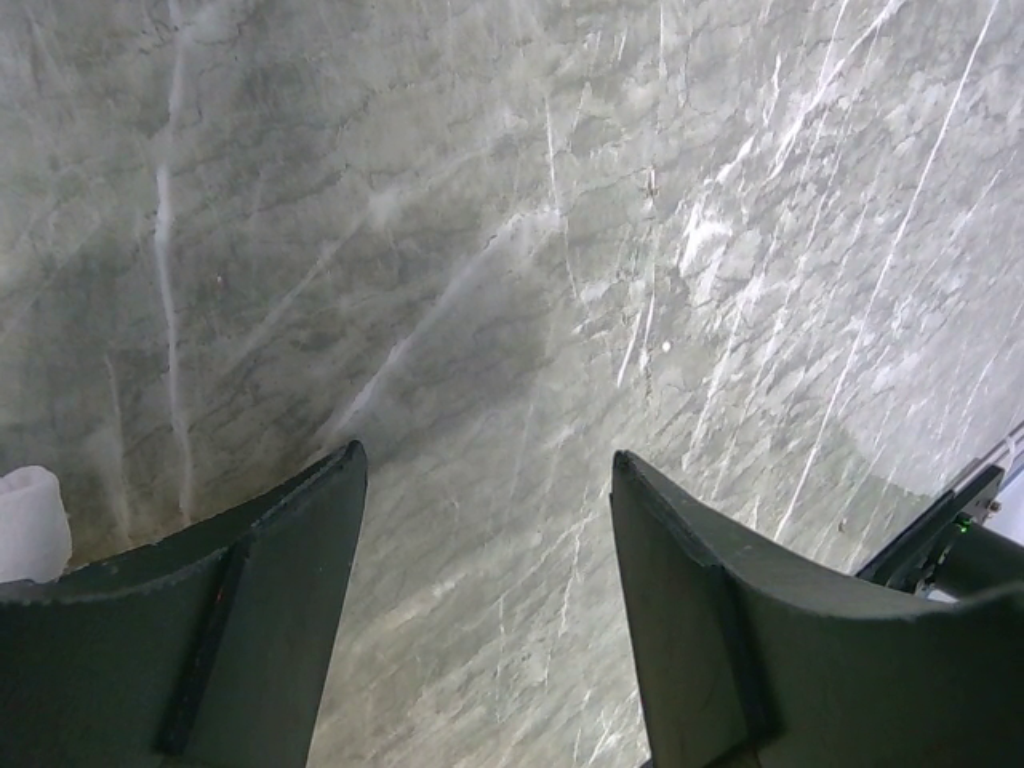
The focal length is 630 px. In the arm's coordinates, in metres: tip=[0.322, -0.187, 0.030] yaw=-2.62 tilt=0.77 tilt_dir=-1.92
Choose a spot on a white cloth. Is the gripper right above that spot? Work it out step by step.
White cloth: pixel (34, 520)
Going straight down, the gripper lands at: (440, 428)
Offset right in the image ≈ -0.085 m
Offset up in the image ≈ 0.017 m (measured in the arm's xy plane; from this camera angle, the point appears below the landing spot)
Image right, in the arm's axes = (cos(yaw), sin(yaw)) = (cos(-2.62), sin(-2.62)) = (-0.867, -0.498)
Image up, in the arm's axes = (-sin(yaw), cos(yaw)) = (0.498, -0.867)
Move = offset right × image right + offset up × image up = -0.085 × (-0.867, -0.498) + 0.017 × (0.498, -0.867) = (0.082, 0.028) m
Target = tip + move = (0.322, -0.187) + (0.082, 0.028) = (0.404, -0.159) m
Distance to move = √(0.082² + 0.028²) = 0.087 m
Lined up (within 0.02 m)? 0.087 ≥ 0.02, so no
